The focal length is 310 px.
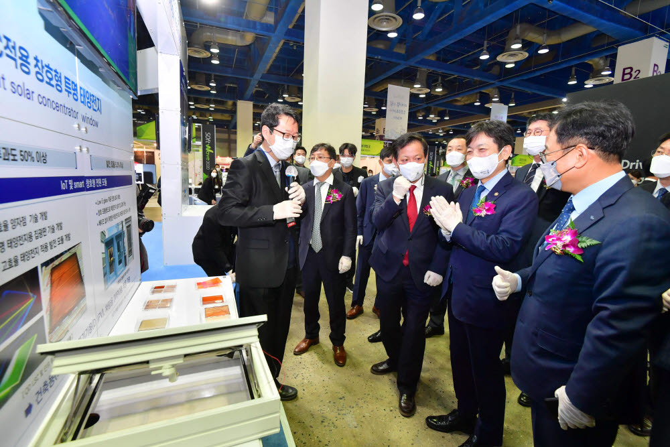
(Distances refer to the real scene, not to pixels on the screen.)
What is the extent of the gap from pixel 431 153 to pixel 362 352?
8069 millimetres

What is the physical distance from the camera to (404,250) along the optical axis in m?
2.10

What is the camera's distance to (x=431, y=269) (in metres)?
2.06

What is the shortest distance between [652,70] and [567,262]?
22.3 ft

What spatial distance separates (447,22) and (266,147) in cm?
880

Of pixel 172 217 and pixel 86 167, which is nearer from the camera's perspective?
pixel 86 167

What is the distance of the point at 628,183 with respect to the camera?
42.5 inches

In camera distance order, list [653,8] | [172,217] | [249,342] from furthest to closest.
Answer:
[653,8]
[172,217]
[249,342]

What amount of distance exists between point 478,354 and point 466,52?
431 inches

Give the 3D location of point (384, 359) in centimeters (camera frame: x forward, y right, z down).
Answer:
(279, 45, 122)

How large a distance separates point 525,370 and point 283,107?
1.82 meters

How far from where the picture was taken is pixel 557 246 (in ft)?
3.70

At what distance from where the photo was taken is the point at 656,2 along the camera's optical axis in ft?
19.7

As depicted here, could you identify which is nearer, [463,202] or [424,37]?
[463,202]

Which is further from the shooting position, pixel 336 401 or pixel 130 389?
pixel 336 401

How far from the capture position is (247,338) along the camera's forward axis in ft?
2.65

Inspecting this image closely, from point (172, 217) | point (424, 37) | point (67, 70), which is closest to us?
point (67, 70)

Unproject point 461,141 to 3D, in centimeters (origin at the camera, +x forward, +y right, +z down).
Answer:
(266, 109, -70)

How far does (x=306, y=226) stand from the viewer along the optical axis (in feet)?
8.60

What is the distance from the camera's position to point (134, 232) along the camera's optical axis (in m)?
1.99

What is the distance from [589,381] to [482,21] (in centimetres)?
773

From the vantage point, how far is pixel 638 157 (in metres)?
2.99

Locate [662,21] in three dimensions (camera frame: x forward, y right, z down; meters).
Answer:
(6.76, 7.11, -4.38)
